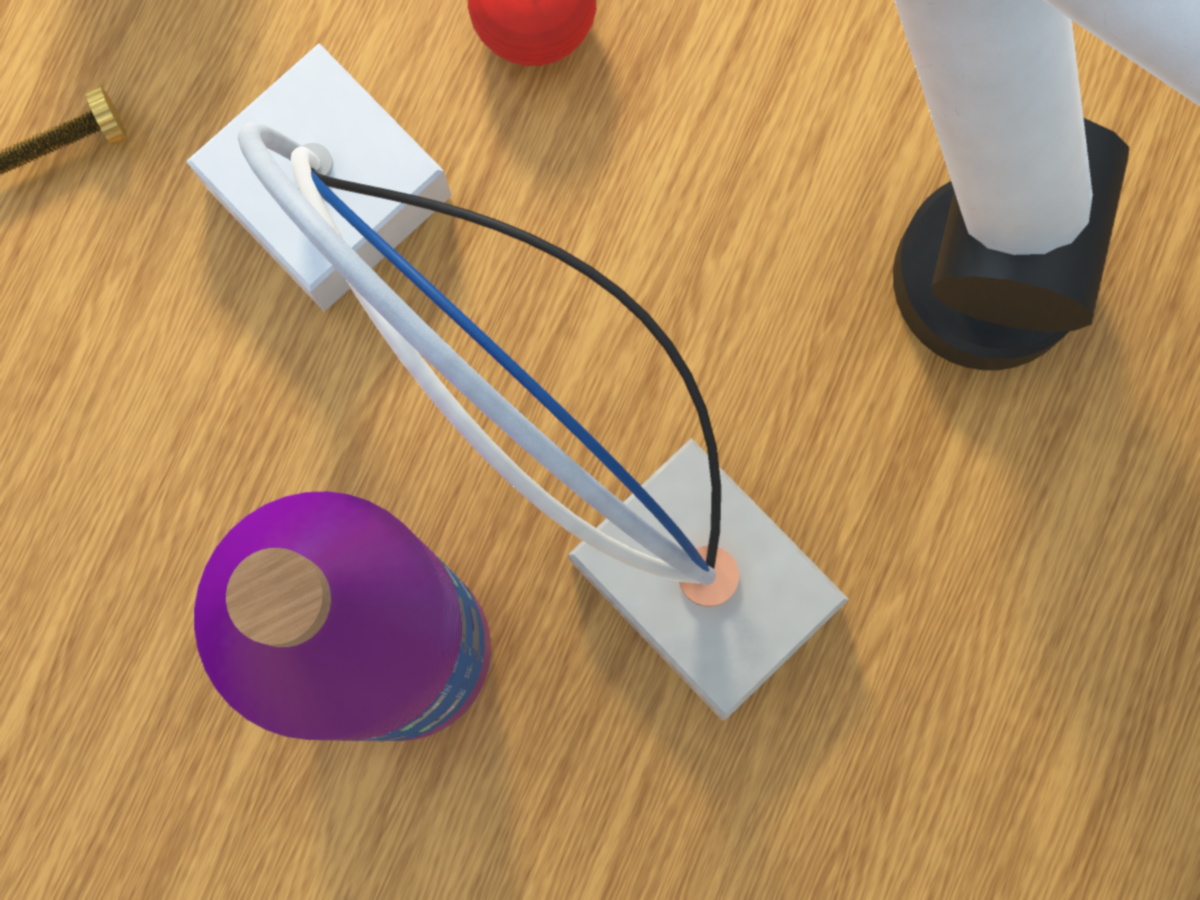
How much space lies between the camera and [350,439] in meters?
0.874

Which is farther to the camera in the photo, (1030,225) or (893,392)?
(893,392)

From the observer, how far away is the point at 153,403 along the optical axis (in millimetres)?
878

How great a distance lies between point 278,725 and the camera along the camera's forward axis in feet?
2.019

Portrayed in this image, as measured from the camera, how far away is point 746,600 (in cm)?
82.5

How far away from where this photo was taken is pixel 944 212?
2.796ft

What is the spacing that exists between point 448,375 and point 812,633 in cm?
28.2

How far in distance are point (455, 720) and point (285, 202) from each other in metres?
0.317

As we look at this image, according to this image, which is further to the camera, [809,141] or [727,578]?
[809,141]

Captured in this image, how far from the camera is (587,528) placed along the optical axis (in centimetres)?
72.3

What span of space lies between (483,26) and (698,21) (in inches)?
4.57

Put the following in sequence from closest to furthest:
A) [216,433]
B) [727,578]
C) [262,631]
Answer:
[262,631] < [727,578] < [216,433]

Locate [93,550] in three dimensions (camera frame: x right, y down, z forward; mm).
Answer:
(-247, 49, 867)

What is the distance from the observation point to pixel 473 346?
34.68 inches

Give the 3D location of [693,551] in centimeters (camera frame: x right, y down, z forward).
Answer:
(4.0, 4.3, 75.2)

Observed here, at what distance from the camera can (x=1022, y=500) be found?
86.4cm

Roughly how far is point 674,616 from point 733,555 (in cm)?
4.0
